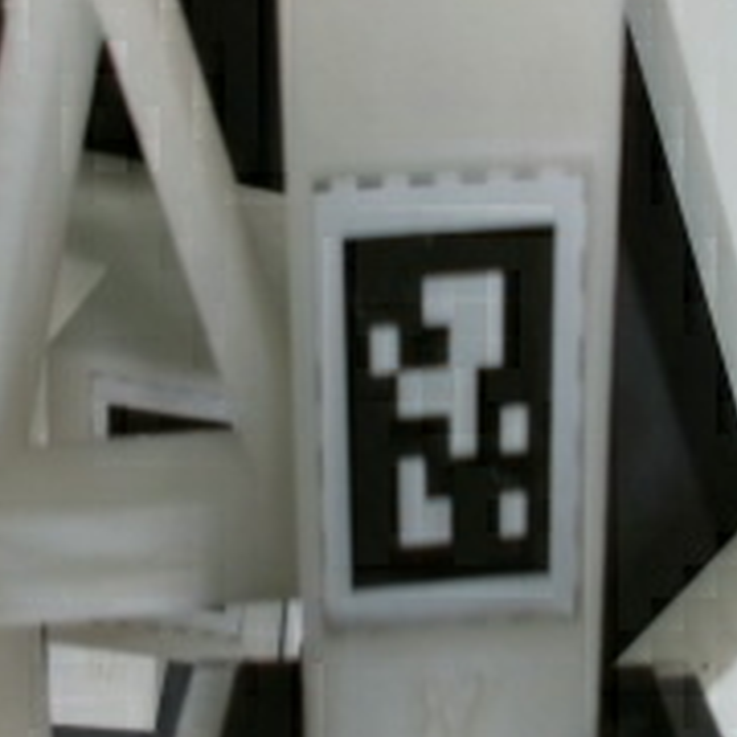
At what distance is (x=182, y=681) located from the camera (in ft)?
0.747

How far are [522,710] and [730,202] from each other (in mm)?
134

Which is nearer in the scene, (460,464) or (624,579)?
(460,464)

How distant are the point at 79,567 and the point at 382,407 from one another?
0.041 meters

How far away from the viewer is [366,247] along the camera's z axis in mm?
66

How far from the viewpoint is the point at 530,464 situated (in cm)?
7.0

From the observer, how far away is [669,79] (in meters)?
0.174

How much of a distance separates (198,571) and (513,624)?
3.9 cm

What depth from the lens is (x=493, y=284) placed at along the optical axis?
0.067 m

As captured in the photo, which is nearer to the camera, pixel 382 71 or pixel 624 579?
pixel 382 71

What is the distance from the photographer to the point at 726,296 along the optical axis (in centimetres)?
18.6

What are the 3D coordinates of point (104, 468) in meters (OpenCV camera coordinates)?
(-0.033, 0.007, 0.083)

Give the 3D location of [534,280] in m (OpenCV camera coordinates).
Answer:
(0.017, -0.005, 0.067)

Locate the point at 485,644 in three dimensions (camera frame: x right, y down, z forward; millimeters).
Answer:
(13, 17, 72)

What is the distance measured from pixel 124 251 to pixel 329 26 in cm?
10.3

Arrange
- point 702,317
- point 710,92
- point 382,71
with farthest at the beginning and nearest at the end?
point 702,317
point 710,92
point 382,71

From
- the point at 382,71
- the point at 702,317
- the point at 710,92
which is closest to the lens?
the point at 382,71

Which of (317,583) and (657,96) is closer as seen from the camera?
(317,583)

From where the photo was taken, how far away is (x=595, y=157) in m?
0.065

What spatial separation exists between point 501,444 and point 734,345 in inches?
6.13

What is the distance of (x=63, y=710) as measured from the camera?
18.9 cm

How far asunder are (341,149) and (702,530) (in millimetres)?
194

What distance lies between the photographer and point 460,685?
73 mm
